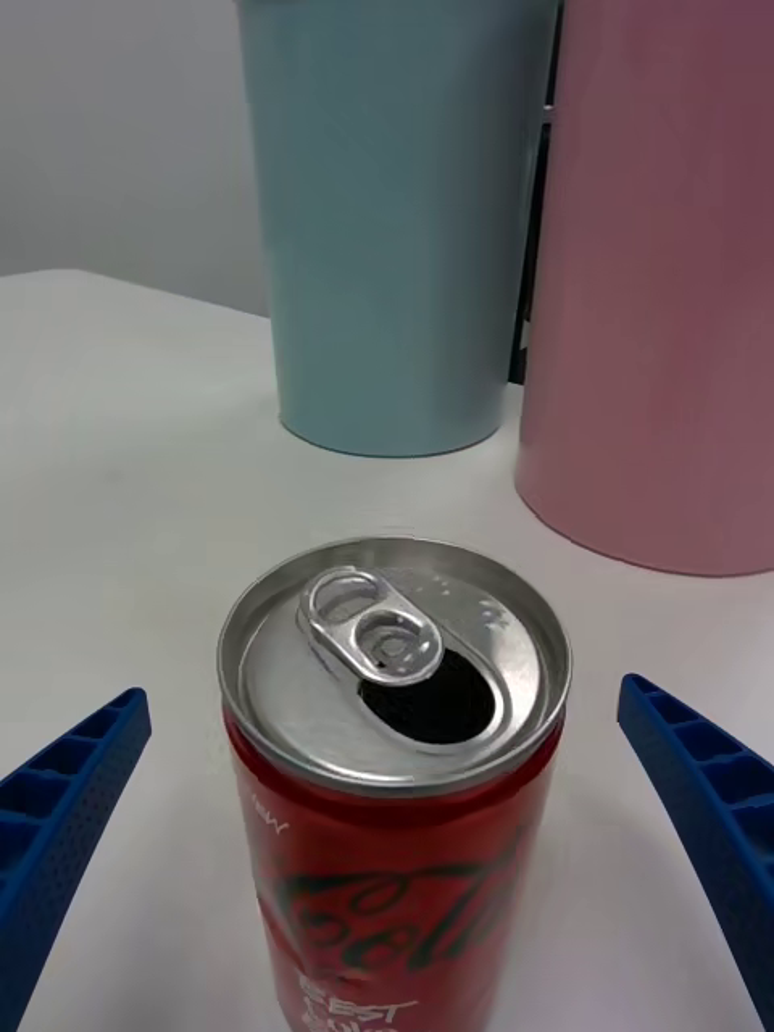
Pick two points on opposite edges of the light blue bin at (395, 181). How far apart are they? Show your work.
Real size ~ 13.8 cm
Edges: (263, 228), (524, 228)
Size in the image = 524 - 263 = 261 px
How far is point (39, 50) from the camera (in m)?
1.15
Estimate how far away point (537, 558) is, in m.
0.29
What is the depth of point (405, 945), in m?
0.09
